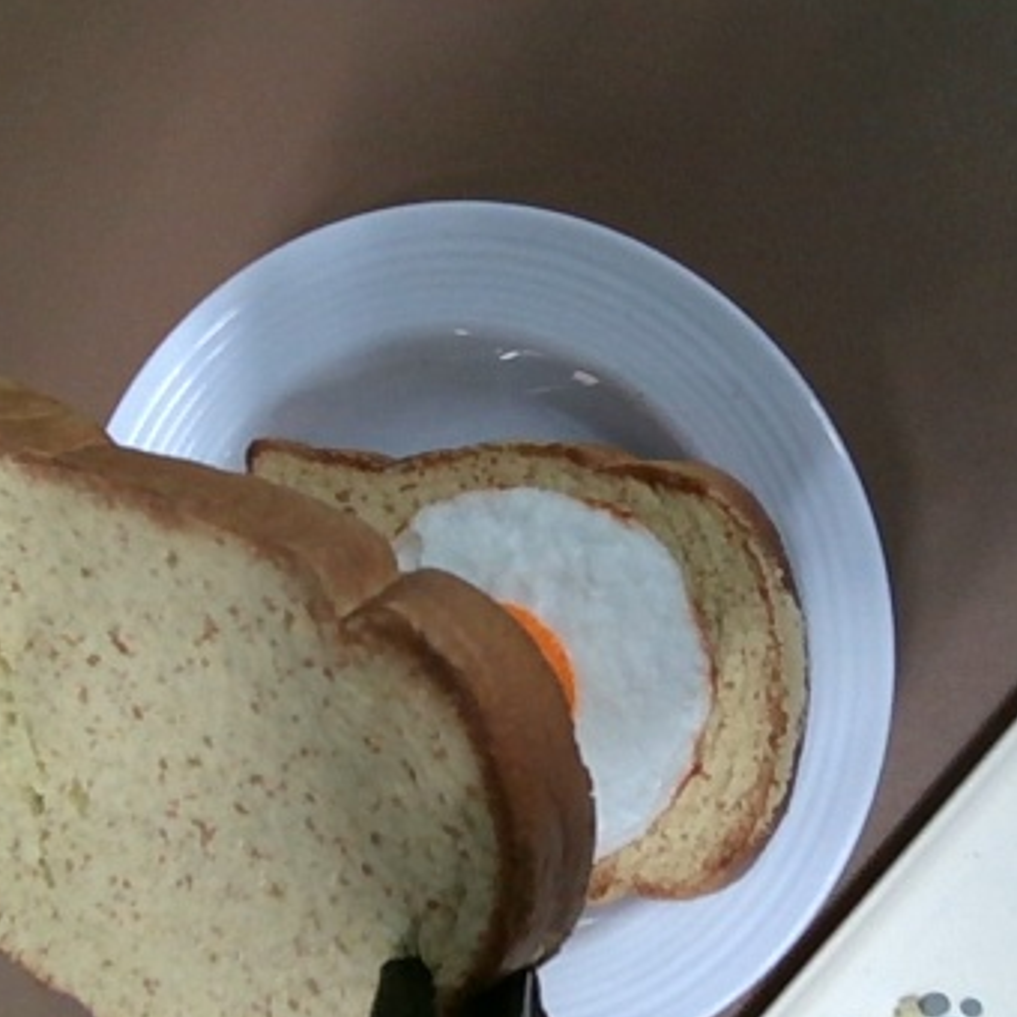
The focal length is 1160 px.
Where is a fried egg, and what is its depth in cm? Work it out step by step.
Location: (602, 626)
Edges: (491, 491), (679, 772)
Apparent span = sqrt((679 - 491)^2 + (772 - 491)^2) = 338 px
True span: about 7.6 cm
Distance = focal length * true span / apparent span = 1160 * 7.6 / 338 = 26.1 cm
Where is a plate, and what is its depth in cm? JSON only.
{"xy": [767, 477], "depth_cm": 26.5}
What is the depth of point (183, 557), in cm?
16.0
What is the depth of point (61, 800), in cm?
19.2
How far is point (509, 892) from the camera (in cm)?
14.1
